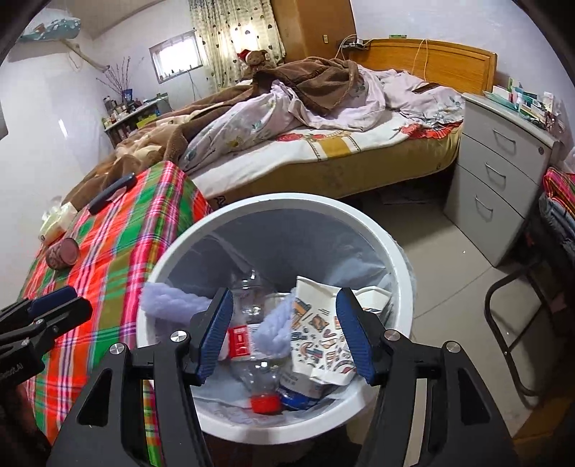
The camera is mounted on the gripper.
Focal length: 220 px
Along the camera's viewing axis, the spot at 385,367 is 6.2 centimeters out.
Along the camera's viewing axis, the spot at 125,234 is 27.5 centimeters out.
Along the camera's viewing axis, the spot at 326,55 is 142.6 centimeters out.
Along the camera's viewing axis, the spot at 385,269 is 16.7 centimeters out.
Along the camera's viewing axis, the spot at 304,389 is 17.8 centimeters out.
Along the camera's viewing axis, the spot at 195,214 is 42.9 centimeters out.
